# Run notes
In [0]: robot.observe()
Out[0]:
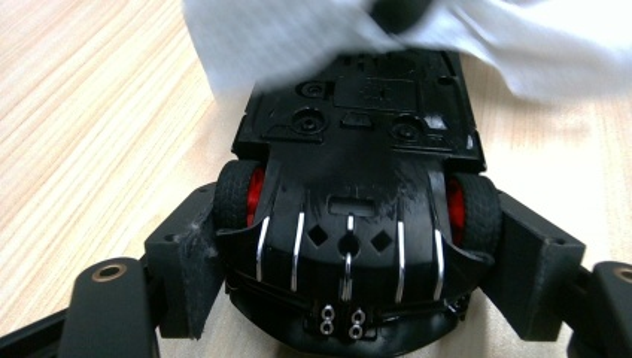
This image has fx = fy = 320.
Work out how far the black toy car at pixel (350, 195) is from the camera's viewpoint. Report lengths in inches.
~2.8in

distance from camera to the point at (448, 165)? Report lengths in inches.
~3.1in

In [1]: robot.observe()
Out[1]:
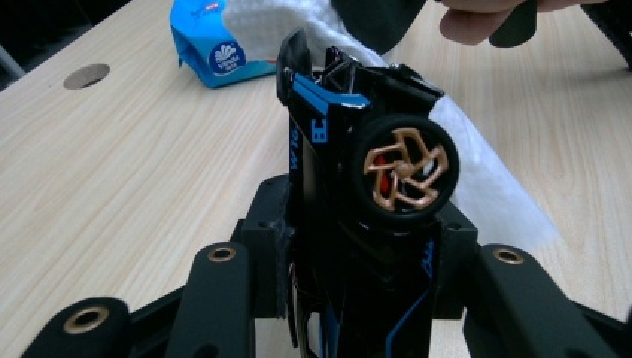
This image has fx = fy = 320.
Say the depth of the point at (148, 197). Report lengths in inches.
~9.2in

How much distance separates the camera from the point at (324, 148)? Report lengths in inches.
~2.8in

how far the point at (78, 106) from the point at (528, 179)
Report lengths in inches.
~15.6in

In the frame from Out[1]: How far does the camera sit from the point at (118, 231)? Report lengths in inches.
~8.5in

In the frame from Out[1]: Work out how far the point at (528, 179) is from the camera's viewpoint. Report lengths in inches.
~8.2in

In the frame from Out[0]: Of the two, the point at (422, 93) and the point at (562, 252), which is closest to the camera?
The point at (562, 252)

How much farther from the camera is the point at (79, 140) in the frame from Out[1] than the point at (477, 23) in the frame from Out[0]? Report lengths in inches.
6.6in

